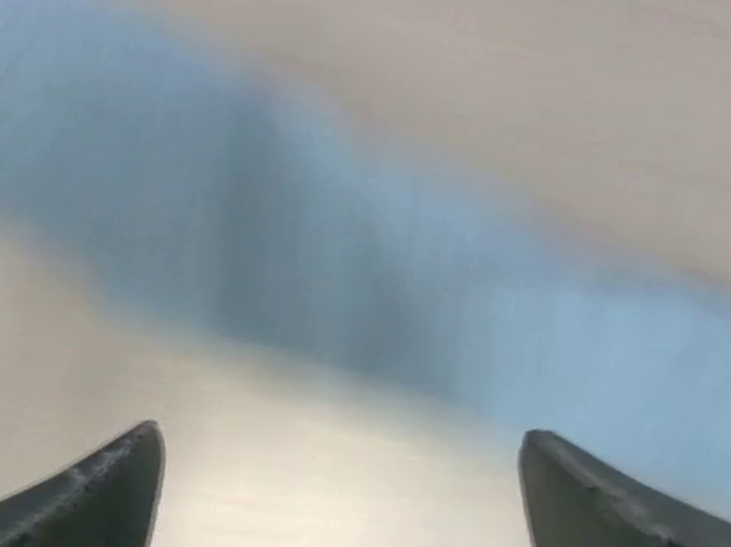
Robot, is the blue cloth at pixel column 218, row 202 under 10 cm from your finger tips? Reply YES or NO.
NO

